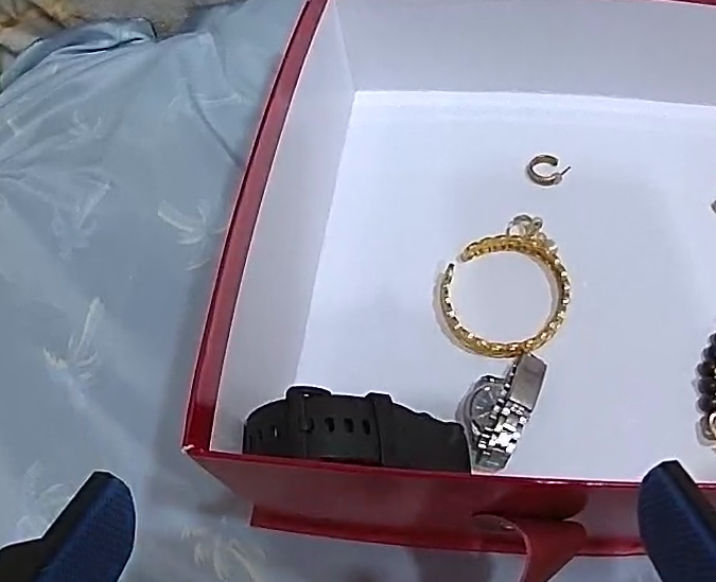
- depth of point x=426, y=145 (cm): 33.8
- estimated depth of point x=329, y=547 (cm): 24.1
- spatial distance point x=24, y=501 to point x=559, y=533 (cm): 23.0
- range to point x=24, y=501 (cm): 26.1
